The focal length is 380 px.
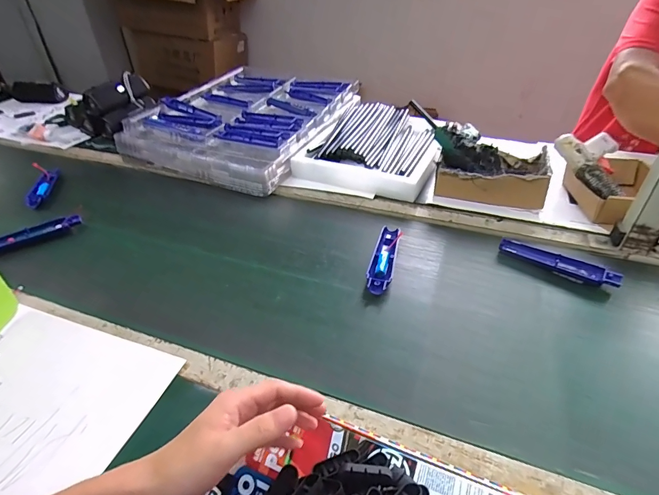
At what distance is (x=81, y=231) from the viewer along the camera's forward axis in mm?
739

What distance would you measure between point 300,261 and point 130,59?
2.48 metres

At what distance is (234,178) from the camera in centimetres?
80.6

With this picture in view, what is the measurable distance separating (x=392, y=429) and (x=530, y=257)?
38.5 cm

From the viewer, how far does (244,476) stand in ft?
1.19

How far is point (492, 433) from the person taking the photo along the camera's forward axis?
412 millimetres

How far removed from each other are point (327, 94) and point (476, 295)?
870mm

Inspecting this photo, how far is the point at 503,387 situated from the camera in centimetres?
45.0

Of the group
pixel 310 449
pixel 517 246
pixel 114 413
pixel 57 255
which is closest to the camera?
pixel 310 449

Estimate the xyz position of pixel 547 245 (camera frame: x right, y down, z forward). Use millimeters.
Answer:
(384, -3, 666)

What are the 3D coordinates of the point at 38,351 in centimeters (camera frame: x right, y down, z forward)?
(-38.3, 13.6, 49.7)

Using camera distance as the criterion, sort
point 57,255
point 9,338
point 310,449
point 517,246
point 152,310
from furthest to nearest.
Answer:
point 152,310 > point 57,255 > point 517,246 > point 9,338 > point 310,449

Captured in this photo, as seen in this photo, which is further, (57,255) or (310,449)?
(57,255)

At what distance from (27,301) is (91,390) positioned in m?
0.24

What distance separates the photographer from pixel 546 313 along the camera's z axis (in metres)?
0.55

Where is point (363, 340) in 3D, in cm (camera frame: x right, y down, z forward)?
(4.7, 12.6, 51.2)

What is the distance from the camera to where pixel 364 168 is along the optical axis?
33.04 inches

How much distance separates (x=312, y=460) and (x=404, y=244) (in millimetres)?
392

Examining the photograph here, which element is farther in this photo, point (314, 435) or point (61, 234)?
point (61, 234)

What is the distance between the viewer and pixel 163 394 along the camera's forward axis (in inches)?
17.52

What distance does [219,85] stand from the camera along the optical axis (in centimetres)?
117.7

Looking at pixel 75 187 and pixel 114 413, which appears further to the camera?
pixel 75 187

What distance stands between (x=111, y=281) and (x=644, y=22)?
1241 millimetres
